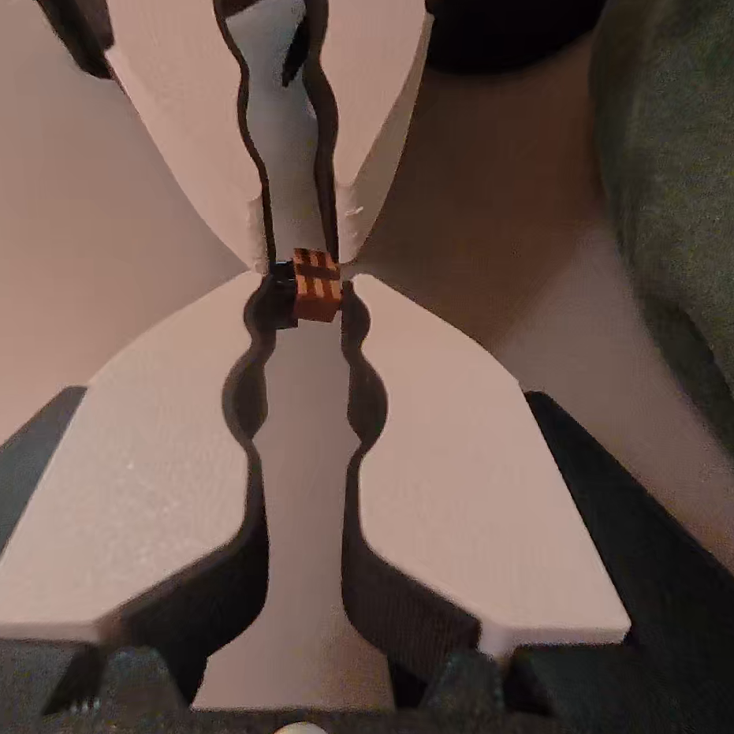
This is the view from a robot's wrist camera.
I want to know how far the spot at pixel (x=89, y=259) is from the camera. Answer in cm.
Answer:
~21.7 cm
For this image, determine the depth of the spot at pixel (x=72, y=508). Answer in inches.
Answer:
~2.9 in
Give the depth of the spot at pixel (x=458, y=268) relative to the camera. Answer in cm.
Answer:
~21.1 cm
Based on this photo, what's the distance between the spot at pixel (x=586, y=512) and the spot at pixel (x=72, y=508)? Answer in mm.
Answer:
~61 mm
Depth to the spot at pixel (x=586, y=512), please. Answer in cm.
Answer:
~8.0 cm
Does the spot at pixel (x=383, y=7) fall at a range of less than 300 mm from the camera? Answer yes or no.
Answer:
Yes
